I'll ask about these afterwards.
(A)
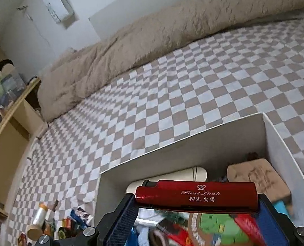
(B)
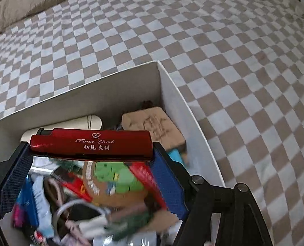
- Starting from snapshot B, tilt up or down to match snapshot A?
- Up
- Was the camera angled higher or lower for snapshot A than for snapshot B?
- Higher
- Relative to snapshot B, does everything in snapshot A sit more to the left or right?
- Right
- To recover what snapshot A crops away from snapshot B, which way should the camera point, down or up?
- Down
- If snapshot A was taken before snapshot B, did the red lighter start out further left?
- No
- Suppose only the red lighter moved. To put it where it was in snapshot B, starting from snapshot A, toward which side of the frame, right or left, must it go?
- Left
